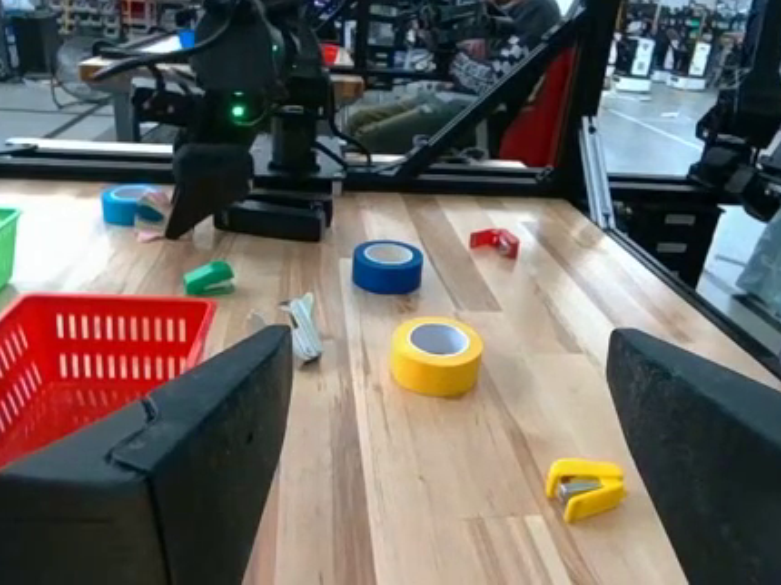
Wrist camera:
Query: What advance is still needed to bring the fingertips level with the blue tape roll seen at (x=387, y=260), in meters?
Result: 0.395
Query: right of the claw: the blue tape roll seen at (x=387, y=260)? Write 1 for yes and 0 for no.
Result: 0
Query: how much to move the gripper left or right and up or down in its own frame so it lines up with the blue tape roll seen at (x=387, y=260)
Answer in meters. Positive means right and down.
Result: [-0.025, 0.121]
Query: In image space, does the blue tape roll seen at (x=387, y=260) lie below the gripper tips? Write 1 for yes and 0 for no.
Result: 0
